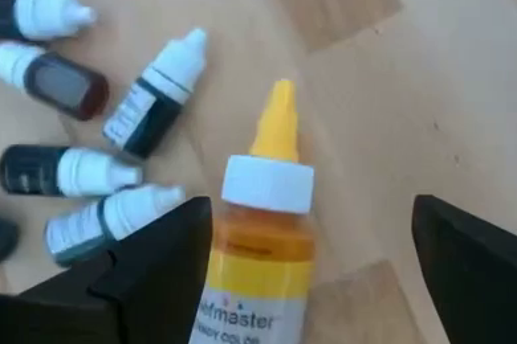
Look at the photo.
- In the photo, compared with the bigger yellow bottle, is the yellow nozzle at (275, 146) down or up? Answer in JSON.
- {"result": "up"}
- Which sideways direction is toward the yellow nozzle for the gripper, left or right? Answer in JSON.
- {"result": "left"}
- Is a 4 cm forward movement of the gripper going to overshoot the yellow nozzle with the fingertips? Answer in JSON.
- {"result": true}
